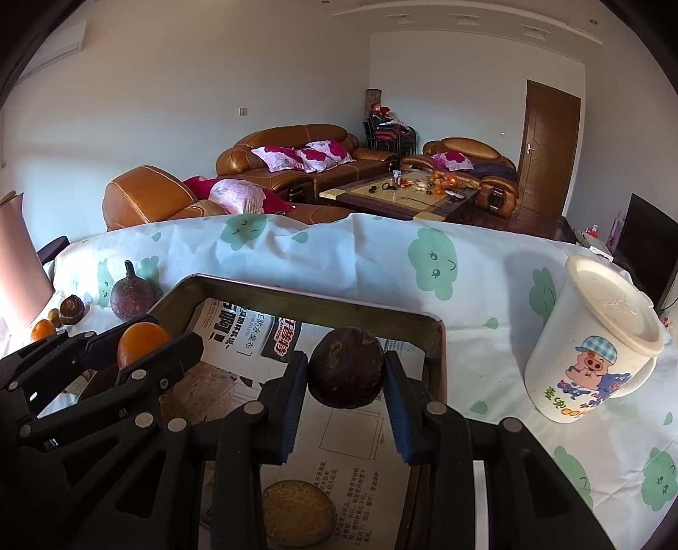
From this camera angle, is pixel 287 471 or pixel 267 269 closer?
pixel 287 471

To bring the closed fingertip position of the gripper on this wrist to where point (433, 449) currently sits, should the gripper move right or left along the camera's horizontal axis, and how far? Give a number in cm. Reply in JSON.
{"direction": "right", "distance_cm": 2.5}

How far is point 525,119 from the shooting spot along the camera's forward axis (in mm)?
2462

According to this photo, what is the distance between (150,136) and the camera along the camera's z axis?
1.488 metres

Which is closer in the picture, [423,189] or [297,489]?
[297,489]

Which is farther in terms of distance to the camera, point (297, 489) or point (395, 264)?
point (395, 264)

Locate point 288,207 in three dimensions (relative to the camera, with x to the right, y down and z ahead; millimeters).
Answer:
(-313, -496, 1461)

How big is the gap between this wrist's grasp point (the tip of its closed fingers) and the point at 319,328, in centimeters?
6.7

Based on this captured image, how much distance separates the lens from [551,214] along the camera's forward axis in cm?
298.7

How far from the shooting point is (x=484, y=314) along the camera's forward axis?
199 millimetres

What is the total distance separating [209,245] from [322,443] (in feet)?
0.633

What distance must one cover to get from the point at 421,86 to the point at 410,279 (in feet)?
14.656

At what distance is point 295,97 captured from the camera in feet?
8.321

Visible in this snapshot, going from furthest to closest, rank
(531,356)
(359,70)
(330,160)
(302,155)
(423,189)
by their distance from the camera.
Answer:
(359,70)
(330,160)
(302,155)
(423,189)
(531,356)

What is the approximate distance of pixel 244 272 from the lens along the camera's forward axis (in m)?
0.211

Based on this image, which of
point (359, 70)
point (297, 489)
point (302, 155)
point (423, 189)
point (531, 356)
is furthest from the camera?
point (359, 70)

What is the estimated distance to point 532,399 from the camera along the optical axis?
0.145 m

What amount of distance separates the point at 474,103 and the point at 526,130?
89.3cm

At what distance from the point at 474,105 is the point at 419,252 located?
13.932 feet

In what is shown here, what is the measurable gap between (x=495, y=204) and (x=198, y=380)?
10.776ft

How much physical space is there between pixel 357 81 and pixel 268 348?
457.6 cm

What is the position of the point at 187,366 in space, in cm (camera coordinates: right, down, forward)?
(-7.9, 3.8, 11.2)

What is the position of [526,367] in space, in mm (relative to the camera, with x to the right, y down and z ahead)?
(149, 62, 164)

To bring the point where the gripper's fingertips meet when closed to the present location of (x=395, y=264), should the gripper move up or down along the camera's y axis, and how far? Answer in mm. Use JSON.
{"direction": "up", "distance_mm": 59}

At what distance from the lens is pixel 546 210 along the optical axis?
3000mm

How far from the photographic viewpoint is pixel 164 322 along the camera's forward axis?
170mm

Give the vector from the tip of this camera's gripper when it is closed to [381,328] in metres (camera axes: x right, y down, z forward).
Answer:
(0.026, -0.011, 0.047)
